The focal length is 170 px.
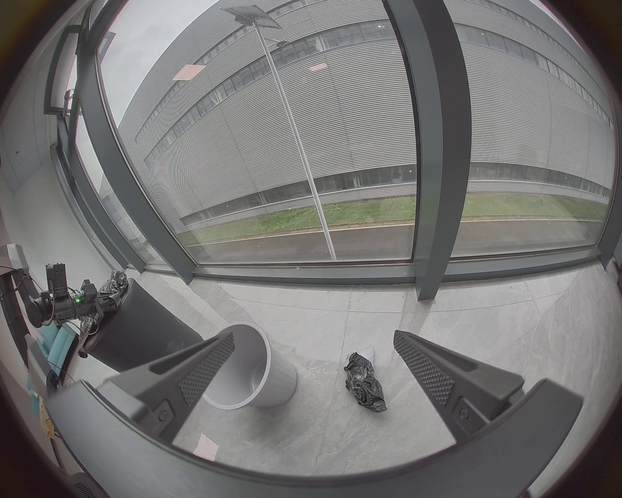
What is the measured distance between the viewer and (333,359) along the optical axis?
49.0 cm

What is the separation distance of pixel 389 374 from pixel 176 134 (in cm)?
116.2

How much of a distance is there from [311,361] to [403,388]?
11.88 inches

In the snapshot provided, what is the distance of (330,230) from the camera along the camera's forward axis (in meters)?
0.641

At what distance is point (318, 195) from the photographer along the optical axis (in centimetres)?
55.7

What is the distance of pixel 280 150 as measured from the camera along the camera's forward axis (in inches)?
18.87

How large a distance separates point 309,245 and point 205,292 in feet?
2.470

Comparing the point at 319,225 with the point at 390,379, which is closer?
the point at 390,379

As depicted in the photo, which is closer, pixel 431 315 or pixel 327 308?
pixel 431 315

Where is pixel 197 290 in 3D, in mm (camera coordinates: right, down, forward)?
(-759, 275, 973)

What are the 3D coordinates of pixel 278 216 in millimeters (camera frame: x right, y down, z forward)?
(-131, -135, 658)

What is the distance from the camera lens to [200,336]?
625 mm

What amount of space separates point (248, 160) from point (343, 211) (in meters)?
0.381

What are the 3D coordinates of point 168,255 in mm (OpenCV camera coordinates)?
(-973, 39, 924)

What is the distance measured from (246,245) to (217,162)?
0.423 m

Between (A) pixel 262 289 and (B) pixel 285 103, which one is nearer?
(B) pixel 285 103

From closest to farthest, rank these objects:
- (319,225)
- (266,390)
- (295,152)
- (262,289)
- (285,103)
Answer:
(266,390), (285,103), (295,152), (319,225), (262,289)

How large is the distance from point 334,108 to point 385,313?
0.669 metres

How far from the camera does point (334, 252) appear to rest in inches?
28.08

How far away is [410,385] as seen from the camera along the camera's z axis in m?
0.352

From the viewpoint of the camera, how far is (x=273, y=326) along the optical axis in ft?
2.127

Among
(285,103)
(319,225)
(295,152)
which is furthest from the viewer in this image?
(319,225)

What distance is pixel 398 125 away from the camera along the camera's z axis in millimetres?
350
